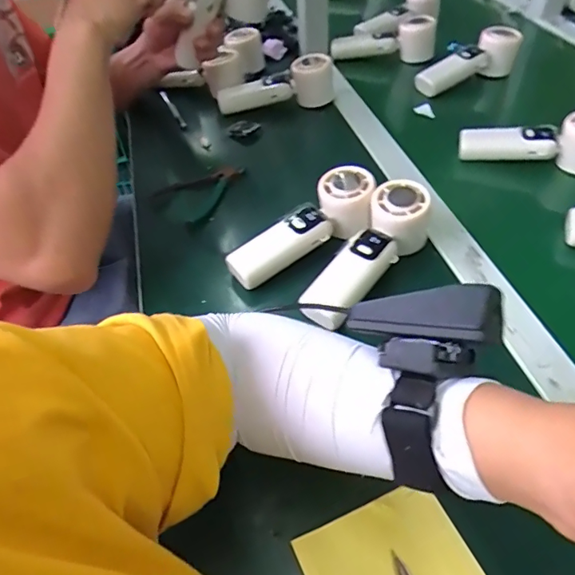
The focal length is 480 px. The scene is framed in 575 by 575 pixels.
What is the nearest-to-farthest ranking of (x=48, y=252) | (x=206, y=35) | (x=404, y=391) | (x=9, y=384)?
1. (x=9, y=384)
2. (x=404, y=391)
3. (x=48, y=252)
4. (x=206, y=35)

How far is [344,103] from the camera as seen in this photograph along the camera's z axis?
2.219ft

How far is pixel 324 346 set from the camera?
27.0cm

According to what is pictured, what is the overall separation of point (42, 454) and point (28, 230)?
0.27 metres

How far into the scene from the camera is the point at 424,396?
21.7cm

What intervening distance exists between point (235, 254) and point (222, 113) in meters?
0.29

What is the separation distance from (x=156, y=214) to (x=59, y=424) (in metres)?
0.40

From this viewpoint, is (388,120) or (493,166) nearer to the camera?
(493,166)

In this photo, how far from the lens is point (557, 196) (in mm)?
575

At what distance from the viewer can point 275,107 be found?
66.5 cm

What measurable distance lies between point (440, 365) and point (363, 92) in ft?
2.30

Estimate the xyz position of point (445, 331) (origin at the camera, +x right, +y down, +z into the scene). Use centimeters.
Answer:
(7.1, 2.0, 21.4)

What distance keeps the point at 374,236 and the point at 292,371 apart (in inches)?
8.55

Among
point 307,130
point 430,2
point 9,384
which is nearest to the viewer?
point 9,384

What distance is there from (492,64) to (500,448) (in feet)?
2.19

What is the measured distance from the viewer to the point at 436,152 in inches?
30.12

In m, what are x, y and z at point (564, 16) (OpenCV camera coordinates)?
(0.489, -0.479, 0.842)

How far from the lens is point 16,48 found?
25.36 inches

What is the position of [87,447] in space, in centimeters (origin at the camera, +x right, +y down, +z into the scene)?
(-8.0, 6.4, 19.0)

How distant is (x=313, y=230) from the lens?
1.501 feet

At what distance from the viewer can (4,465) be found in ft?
0.53

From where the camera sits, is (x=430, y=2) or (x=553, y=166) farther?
(x=430, y=2)
